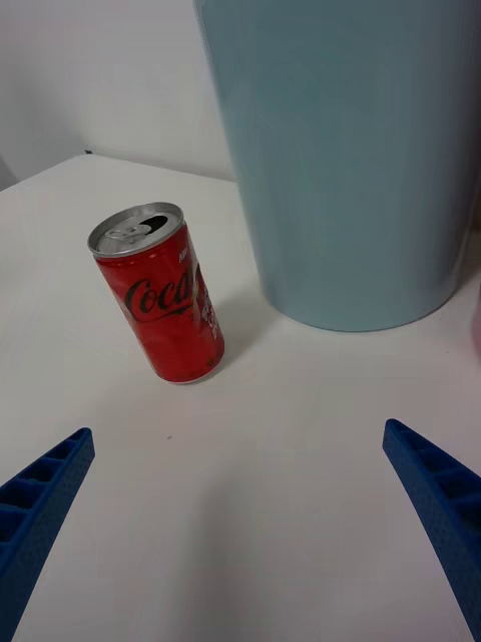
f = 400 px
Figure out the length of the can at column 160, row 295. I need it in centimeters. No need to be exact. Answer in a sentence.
At full length, the can at column 160, row 295 measures close to 11 cm.
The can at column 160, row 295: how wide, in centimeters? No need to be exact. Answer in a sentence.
A gripper closing on the can at column 160, row 295 needs an opening of about 5 cm.
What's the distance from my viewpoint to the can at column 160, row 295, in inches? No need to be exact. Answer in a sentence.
The range from the camera to the can at column 160, row 295 is 8 in.
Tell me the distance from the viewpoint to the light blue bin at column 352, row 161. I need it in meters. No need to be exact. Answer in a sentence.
Looking through the camera, the light blue bin at column 352, row 161 is about 0.18 m away.
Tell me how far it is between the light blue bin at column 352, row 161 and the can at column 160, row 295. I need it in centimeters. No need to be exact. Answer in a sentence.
The straight-line distance between the light blue bin at column 352, row 161 and the can at column 160, row 295 is 11 cm.
